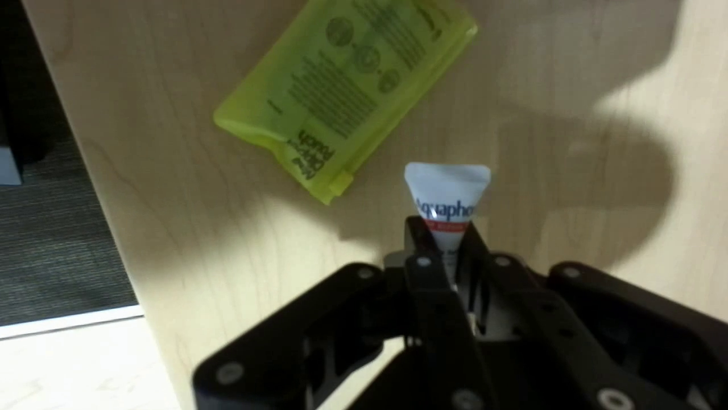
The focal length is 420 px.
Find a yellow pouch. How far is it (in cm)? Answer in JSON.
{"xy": [353, 85], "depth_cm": 15.9}
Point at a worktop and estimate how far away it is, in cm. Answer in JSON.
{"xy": [238, 267], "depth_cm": 20.0}
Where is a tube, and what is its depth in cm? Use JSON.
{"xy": [447, 193], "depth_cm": 15.1}
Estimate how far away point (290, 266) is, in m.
0.206
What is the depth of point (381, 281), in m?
0.123
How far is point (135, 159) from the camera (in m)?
0.171
